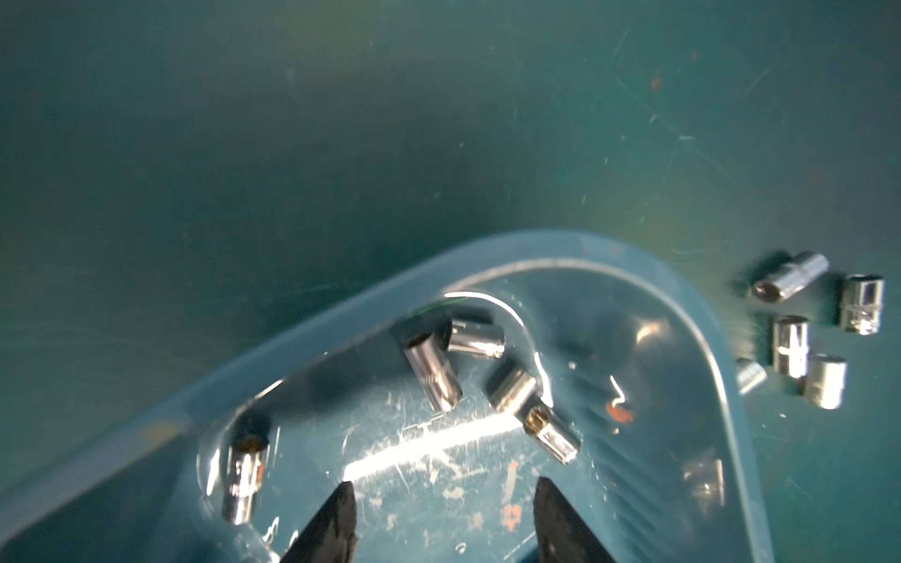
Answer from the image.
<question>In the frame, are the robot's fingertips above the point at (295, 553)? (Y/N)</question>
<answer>Y</answer>
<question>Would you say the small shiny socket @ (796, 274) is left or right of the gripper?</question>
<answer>right</answer>
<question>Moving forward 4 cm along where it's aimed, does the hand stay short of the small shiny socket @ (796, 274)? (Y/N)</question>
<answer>Y</answer>
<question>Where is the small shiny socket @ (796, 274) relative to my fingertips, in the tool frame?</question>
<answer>right by 16.0 cm; up by 3.0 cm; forward by 7.0 cm</answer>
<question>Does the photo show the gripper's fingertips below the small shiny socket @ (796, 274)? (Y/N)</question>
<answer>Y</answer>
